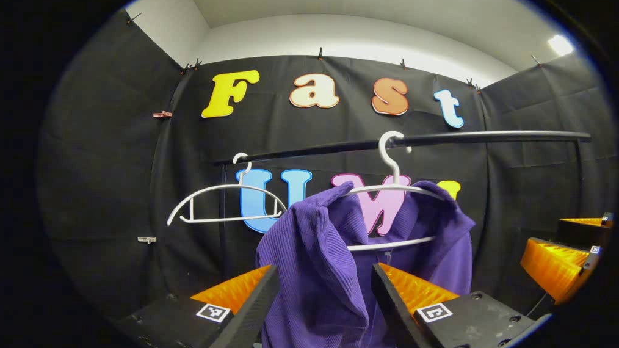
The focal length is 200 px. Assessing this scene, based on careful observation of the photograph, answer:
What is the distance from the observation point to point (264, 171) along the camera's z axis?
2.694 feet

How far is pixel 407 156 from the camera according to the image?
2.611 feet

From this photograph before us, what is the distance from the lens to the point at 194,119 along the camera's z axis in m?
0.87

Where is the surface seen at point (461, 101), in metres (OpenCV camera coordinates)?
(0.876, -0.498, 0.811)

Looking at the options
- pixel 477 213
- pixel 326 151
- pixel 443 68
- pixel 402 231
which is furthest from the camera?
pixel 443 68

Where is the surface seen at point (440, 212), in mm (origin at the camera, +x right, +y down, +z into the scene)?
(224, 75, 275)

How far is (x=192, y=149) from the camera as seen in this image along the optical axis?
2.774 feet

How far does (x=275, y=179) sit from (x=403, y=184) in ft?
1.83

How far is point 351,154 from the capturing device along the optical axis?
0.82 m

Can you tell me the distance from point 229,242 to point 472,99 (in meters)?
1.61

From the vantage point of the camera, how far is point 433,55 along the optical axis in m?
0.90

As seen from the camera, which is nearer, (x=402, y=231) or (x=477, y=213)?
(x=402, y=231)

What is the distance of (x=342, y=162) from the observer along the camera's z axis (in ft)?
2.69

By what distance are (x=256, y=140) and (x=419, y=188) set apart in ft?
2.44

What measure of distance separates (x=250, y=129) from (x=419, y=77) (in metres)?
0.98

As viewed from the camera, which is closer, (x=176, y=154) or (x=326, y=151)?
(x=326, y=151)

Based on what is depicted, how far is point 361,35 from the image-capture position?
98.4 centimetres

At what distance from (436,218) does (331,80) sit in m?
0.90

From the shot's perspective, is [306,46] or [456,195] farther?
[306,46]

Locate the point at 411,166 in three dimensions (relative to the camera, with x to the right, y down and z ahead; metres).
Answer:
(0.452, -0.037, 0.787)

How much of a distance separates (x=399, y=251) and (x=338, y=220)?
13.7cm

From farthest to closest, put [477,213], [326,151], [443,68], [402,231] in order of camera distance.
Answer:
[443,68] → [477,213] → [326,151] → [402,231]

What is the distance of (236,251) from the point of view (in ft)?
2.56
